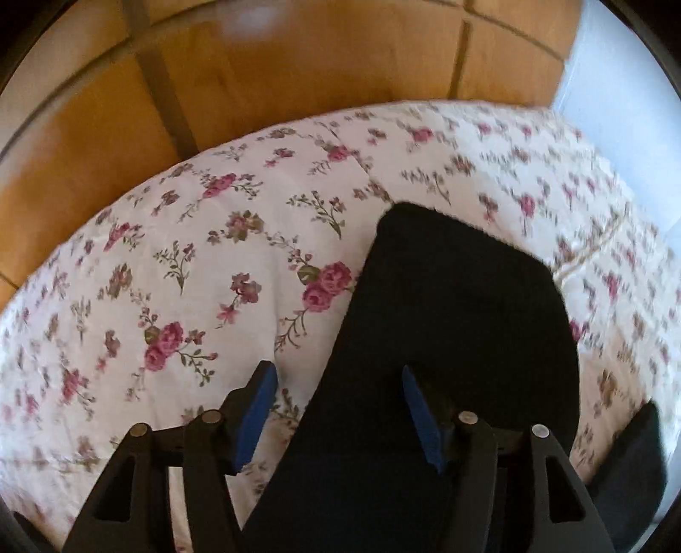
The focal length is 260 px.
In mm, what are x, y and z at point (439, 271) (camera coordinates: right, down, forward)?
(66, -14, 160)

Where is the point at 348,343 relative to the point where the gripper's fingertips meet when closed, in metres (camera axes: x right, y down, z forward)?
(0.005, -0.009, 0.012)

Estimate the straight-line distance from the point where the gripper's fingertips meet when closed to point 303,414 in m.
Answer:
0.037

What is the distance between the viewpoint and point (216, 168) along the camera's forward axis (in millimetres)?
233

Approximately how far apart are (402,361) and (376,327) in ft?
0.080

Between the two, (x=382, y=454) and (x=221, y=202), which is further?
(x=221, y=202)

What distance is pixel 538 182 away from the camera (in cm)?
23.4

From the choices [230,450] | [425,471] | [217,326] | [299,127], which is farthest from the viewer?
[299,127]

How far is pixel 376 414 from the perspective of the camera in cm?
12.3

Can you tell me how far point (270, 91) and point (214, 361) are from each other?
0.296 m

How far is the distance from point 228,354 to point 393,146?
24.7 centimetres

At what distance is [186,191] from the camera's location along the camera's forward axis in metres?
0.218

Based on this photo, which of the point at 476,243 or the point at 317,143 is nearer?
the point at 476,243

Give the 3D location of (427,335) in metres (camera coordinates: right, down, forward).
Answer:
(0.051, 0.024, 0.142)

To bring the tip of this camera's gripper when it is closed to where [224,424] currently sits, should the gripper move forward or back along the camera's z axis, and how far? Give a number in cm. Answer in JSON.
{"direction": "back", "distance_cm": 5.5}

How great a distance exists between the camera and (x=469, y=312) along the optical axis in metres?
0.147

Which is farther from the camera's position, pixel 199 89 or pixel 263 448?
pixel 199 89

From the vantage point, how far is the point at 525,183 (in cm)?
22.9

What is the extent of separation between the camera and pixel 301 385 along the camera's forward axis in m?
0.141

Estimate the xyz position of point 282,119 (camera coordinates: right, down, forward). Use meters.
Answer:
(-0.070, -0.223, 0.277)

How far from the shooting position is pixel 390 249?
0.168 meters

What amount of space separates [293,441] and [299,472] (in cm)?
1.7

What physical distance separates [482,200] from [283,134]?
0.227 m

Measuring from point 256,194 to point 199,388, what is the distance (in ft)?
0.524

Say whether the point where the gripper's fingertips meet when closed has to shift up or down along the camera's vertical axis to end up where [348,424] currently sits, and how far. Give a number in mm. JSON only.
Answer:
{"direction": "down", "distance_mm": 30}

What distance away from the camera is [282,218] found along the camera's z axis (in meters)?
0.193

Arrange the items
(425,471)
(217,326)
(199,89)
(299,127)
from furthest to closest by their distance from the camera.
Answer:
(299,127) → (199,89) → (217,326) → (425,471)
